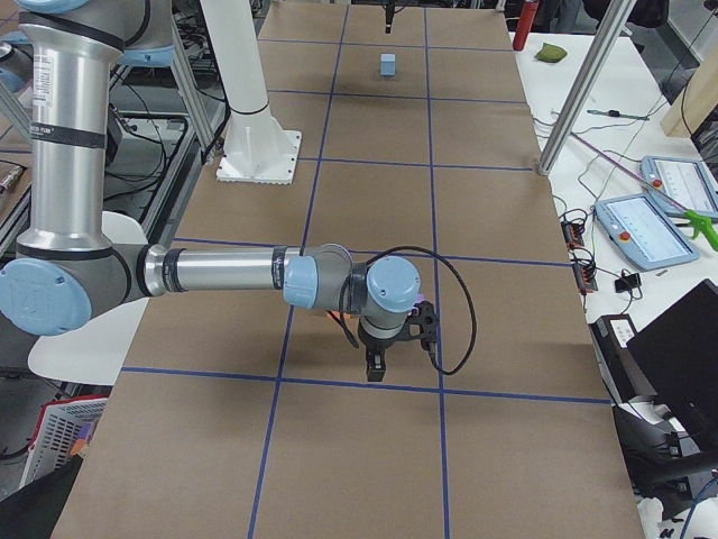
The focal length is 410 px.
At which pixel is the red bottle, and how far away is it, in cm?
(526, 18), 196.7 cm
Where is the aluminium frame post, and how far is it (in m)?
(588, 88), 1.150 m
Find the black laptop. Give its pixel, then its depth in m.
(677, 353), 0.867 m
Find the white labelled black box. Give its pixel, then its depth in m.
(611, 336), 1.133 m
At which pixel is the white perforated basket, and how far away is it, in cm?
(61, 421), 164.2 cm
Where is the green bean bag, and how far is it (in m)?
(550, 53), 2.036 m
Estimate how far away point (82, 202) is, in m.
0.581
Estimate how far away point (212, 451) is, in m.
0.926
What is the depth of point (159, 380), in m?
1.018
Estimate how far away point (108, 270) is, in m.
0.628
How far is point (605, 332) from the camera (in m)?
1.150
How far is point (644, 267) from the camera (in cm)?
130.6
